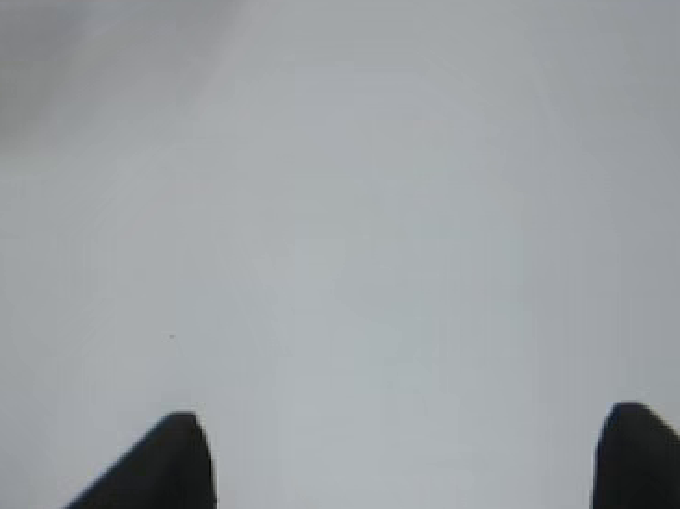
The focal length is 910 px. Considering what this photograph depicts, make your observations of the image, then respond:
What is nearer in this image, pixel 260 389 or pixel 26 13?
pixel 260 389

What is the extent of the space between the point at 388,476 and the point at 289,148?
0.521 ft

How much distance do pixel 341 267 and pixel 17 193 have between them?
0.144 metres

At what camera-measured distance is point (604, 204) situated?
373 millimetres

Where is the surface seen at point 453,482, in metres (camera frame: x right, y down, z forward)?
(0.039, 0.078, 0.307)

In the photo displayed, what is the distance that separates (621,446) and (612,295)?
0.253 meters

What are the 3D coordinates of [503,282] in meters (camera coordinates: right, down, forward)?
(0.064, 0.011, 0.354)

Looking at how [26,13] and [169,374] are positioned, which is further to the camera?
[26,13]

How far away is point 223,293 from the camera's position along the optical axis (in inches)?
14.22

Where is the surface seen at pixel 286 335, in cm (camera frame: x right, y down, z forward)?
(-2.0, 3.1, 34.7)

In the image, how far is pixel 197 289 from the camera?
0.363m

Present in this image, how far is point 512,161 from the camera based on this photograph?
390 millimetres

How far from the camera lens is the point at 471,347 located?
33.8 cm

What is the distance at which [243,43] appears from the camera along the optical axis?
0.447 m

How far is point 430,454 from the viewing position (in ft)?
1.030

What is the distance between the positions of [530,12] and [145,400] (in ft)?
0.862

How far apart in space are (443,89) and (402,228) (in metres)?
0.082

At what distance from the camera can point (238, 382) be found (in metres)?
0.337

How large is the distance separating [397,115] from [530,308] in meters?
0.116

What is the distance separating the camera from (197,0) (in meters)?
0.468
